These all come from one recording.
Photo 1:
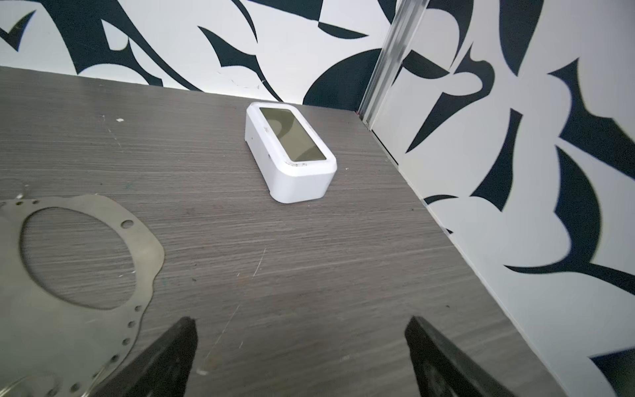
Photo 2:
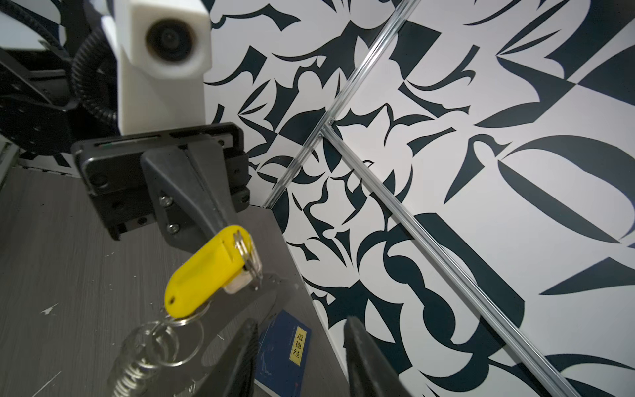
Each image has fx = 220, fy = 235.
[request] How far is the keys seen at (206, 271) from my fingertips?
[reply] Measured at the fingertips, my distance to the keys seen at (206, 271) is 0.050 m.
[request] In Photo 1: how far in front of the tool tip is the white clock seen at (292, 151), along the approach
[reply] Depth-wise, along the approach, the white clock seen at (292, 151) lies in front of the fingers by 0.183 m.
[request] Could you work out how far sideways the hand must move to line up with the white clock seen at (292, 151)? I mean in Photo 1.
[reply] Seen from the wrist camera, the white clock seen at (292, 151) is offset from the fingertips by 0.010 m left.
